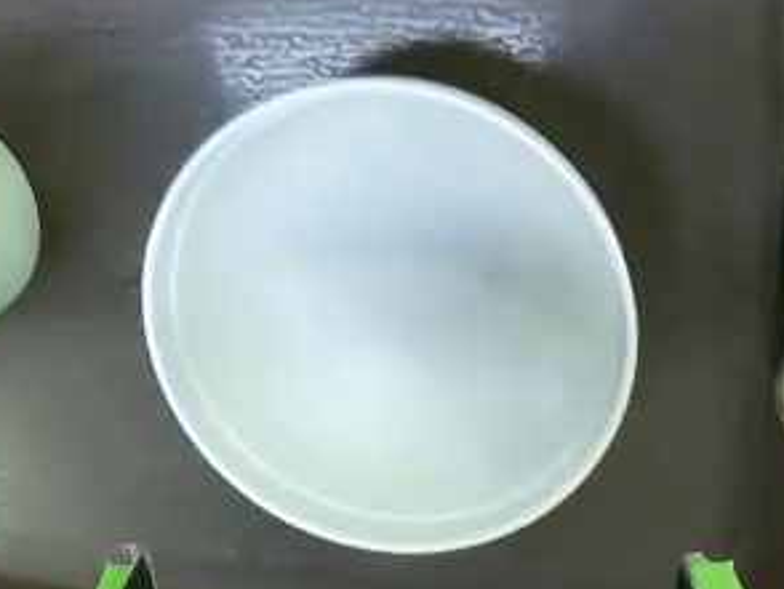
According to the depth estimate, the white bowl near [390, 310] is 26.4 cm from the camera.
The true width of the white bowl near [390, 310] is 11.3 cm.
